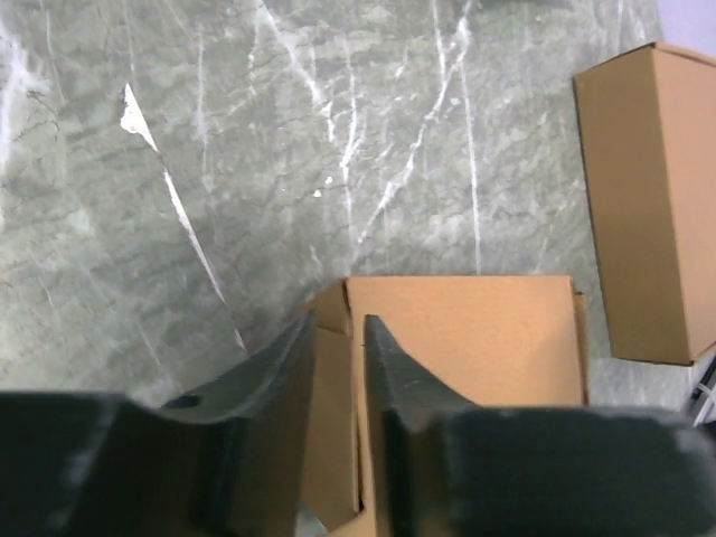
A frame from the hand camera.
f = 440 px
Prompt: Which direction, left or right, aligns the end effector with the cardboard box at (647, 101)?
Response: Going by the photo, right.

